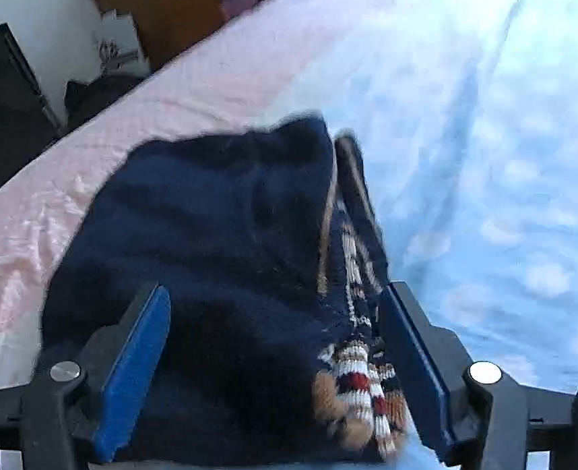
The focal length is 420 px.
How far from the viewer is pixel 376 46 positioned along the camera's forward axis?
50.9 cm

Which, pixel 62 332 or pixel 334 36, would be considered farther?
pixel 334 36

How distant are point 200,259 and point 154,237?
4.6 centimetres

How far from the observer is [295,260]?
0.244 metres

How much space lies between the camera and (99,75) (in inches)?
75.30

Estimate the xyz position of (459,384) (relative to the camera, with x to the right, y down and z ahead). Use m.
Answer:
(0.034, 0.031, 0.075)

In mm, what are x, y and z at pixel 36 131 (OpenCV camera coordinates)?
(-1121, -428, 1546)

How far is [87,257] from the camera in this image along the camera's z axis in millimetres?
274

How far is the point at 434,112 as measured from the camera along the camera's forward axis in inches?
14.81

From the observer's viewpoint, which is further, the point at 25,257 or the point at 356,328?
the point at 25,257

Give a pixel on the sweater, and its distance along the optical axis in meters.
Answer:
[213,257], 0.260 meters

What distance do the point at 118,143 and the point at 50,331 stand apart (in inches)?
12.02

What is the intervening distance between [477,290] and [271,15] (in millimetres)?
696

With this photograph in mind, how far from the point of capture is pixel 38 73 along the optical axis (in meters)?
1.665

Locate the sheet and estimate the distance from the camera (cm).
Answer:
(570, 189), 26.4 cm

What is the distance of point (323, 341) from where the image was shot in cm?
19.2

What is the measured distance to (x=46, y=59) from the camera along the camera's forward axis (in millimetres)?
1663

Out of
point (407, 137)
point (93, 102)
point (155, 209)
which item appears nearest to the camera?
point (155, 209)

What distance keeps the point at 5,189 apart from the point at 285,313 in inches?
20.55
